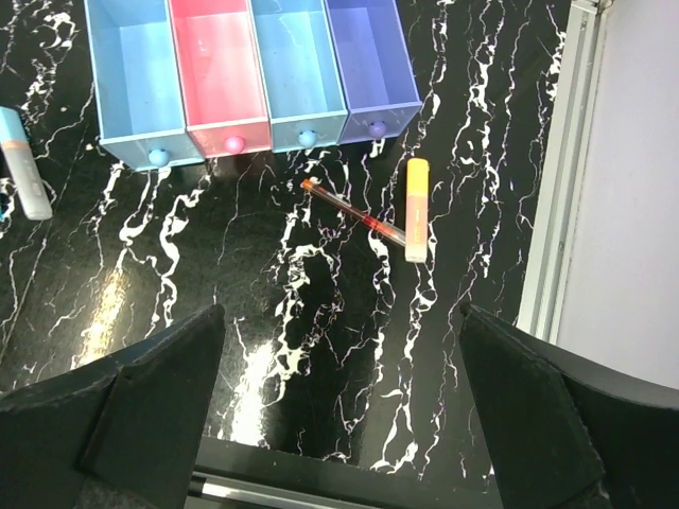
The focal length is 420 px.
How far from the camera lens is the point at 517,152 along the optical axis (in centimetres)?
50.3

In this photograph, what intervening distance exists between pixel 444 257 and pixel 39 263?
1.391 ft

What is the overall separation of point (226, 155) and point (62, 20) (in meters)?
0.229

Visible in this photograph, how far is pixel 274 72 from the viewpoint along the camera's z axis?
470 mm

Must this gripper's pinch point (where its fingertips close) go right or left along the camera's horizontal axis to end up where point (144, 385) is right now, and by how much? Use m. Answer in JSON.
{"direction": "left", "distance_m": 0.042}

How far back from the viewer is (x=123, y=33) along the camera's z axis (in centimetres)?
45.0

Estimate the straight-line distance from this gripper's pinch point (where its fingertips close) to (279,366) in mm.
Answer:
307

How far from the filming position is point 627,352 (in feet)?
1.391

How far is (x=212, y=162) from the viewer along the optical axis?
1.474 ft

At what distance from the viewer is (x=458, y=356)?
0.462 meters

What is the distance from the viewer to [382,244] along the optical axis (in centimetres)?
46.5

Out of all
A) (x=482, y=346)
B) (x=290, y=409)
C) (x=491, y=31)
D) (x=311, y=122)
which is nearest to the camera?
(x=482, y=346)

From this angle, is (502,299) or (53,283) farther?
(502,299)

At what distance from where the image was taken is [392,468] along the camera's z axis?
438 mm

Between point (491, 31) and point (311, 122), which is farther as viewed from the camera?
point (491, 31)

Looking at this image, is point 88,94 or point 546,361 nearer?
point 546,361

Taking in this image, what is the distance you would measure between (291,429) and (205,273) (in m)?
0.186

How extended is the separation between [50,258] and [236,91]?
25.9 cm

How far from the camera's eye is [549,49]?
52.7 cm

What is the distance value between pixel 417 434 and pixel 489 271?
0.198m

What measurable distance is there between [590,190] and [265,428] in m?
0.495

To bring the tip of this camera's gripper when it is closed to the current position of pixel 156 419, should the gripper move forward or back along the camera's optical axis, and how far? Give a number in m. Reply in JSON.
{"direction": "back", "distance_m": 0.053}

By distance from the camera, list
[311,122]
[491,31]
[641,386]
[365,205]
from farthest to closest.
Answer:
[491,31] > [365,205] > [311,122] > [641,386]

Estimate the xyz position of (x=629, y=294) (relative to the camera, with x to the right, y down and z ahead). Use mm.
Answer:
(306, 38, 440)

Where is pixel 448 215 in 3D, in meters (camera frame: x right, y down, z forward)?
(0.121, -0.050, 0.480)

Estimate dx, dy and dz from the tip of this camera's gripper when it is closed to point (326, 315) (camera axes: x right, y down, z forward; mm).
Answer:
(-17, 41, 298)

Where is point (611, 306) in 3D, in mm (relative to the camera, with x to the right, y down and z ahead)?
(298, 53, 458)
